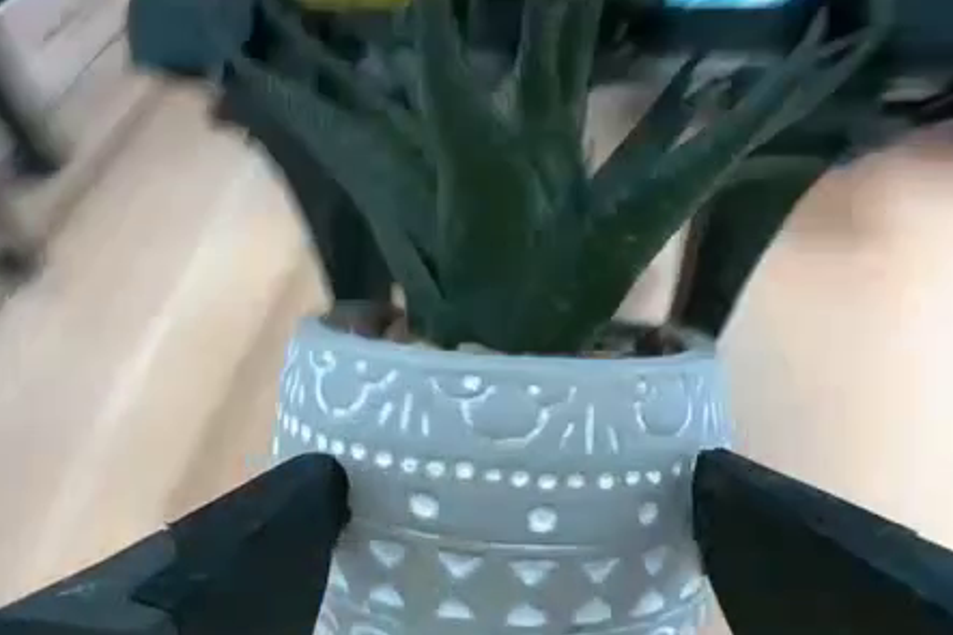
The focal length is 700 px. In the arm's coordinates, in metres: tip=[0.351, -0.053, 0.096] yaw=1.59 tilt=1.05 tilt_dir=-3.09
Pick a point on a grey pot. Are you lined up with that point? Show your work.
Grey pot: pixel (517, 593)
Going straight down, the gripper lands at: (509, 487)
Gap right in the picture ≈ 0.001 m
Gap up in the picture ≈ -0.016 m
Picture right, in the arm's axes = (cos(yaw), sin(yaw)) = (cos(1.59), sin(1.59)) = (-0.019, 1.000)
Picture up, in the arm's axes = (-sin(yaw), cos(yaw)) = (-1.000, -0.019)
Move = gap right * picture right + gap up * picture up = 0.001 * (-0.019, 1.000) + (-0.016) * (-1.000, -0.019) = (0.016, 0.001) m
Target = tip + move = (0.351, -0.053) + (0.016, 0.001) = (0.367, -0.052) m
Length of the move = sqrt(0.016^2 + 0.001^2) = 0.016 m
Lined up (within 0.02 m)? 0.016 < 0.02, so yes
